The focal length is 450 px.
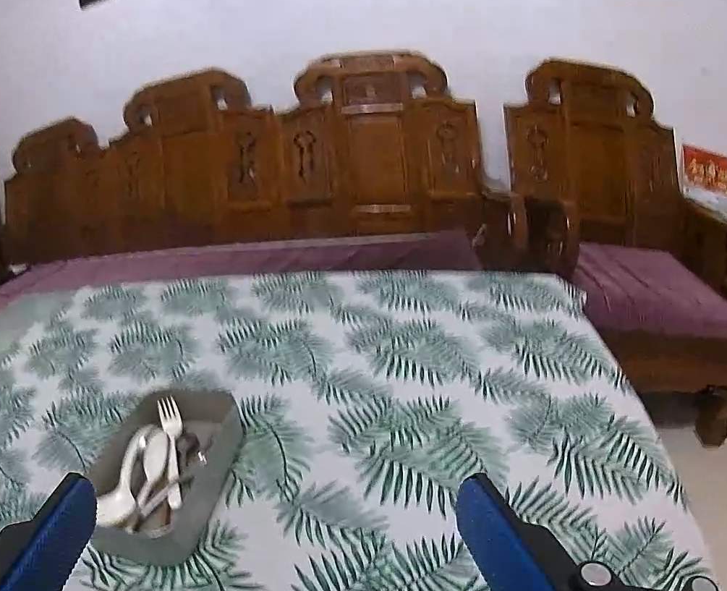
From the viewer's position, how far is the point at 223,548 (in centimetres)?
33.8

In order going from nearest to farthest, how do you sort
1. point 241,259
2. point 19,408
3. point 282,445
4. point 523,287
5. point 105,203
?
point 282,445 → point 19,408 → point 523,287 → point 241,259 → point 105,203

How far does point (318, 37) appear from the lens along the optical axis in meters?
1.405

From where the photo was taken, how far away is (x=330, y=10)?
4.462 ft

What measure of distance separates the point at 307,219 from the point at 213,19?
2.851 feet

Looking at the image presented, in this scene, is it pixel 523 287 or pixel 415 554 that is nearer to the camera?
pixel 415 554

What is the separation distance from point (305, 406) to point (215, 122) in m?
1.334

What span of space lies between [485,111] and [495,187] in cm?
41.3

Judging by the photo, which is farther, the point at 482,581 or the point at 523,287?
the point at 523,287

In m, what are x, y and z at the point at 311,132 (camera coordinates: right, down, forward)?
(-0.162, -0.578, 1.492)

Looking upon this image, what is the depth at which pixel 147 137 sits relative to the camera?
154.0 centimetres

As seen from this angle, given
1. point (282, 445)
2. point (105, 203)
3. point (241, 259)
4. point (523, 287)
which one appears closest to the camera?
point (282, 445)

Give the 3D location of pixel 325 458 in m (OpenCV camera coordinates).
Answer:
(-0.037, 0.172, 0.450)

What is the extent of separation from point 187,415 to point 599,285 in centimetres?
99.3

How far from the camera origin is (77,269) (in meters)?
1.502

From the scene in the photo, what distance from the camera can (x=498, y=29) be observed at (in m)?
1.334

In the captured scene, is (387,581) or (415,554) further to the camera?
(415,554)

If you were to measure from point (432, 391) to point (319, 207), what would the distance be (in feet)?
3.580

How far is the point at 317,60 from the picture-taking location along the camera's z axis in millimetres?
1438

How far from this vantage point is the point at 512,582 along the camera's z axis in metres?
0.082

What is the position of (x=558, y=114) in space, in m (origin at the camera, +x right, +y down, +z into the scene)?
(0.707, -0.645, 1.381)

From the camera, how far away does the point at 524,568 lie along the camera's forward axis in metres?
0.079

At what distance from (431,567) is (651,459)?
298 mm
